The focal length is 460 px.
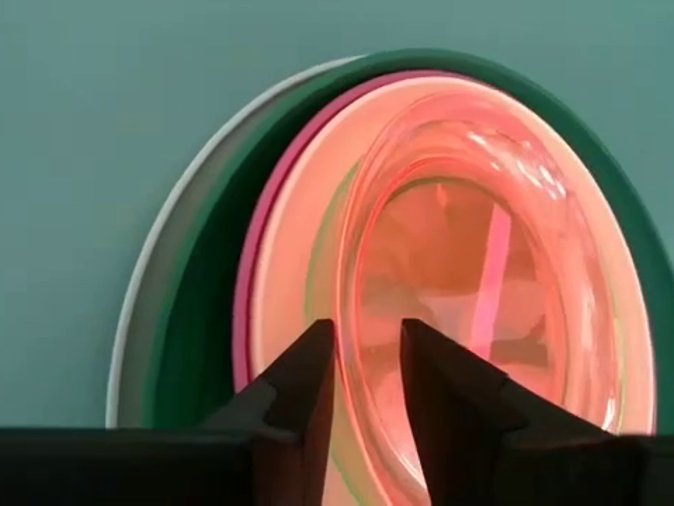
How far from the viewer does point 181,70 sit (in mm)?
152

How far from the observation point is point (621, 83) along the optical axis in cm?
31.4

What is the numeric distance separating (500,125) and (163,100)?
0.118 metres

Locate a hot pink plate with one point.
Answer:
[245,304]

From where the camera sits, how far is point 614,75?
311mm

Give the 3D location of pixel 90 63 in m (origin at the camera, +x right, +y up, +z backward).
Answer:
(-0.075, 0.058, -0.135)

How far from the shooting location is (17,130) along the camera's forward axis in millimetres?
121

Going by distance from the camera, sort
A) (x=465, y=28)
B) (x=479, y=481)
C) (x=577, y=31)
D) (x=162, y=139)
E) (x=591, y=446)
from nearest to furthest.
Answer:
(x=591, y=446) → (x=479, y=481) → (x=162, y=139) → (x=465, y=28) → (x=577, y=31)

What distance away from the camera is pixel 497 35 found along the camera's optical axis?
25.3 centimetres

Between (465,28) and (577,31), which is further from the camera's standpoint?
(577,31)

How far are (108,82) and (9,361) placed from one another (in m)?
0.085

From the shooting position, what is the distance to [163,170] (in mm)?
140

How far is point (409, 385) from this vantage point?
0.094m

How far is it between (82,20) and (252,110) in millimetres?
57

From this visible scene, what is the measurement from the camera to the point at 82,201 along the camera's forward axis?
0.126m

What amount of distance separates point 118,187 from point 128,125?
2.1cm

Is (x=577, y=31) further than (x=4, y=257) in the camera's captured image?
Yes

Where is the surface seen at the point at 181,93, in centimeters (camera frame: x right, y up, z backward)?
(-5.2, 5.3, -15.0)
